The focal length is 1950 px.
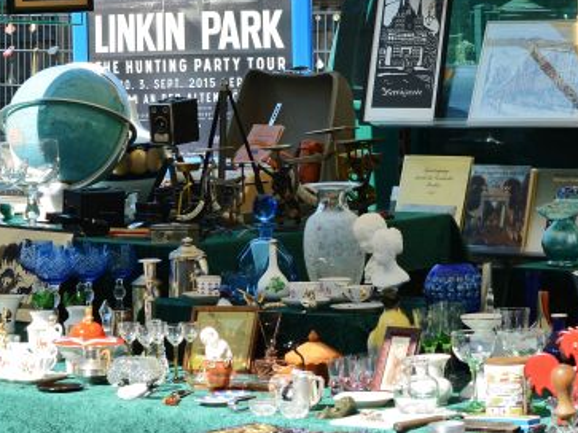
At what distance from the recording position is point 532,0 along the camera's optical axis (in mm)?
7986

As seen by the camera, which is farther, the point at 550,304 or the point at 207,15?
the point at 207,15

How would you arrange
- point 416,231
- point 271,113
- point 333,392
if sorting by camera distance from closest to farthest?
point 333,392 → point 416,231 → point 271,113

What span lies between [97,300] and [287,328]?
3.35 ft

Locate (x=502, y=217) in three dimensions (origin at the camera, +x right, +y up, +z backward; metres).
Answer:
(0.85, 0.00, -7.71)

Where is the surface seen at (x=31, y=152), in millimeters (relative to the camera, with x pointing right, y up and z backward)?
(-924, 232, -7097)

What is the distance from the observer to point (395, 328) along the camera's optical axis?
194 inches

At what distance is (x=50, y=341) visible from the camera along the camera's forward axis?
544cm

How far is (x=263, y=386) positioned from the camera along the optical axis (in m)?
5.12

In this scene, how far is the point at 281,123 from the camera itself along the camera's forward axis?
8508mm

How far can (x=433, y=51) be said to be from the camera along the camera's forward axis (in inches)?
322

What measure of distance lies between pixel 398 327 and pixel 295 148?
102 inches

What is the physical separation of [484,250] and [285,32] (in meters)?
5.08

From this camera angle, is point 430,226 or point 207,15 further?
point 207,15

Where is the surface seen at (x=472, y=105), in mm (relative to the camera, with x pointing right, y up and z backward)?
(746, 452, -7923)

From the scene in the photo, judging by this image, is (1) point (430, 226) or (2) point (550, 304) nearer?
(2) point (550, 304)

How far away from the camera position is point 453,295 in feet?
17.5

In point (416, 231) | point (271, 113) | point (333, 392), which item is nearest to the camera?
point (333, 392)

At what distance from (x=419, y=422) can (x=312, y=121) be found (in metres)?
3.98

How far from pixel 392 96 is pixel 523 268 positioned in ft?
8.60

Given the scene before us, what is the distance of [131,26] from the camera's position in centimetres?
1285

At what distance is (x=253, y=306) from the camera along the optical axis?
5.50m

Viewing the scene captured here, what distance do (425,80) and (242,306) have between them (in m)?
2.87
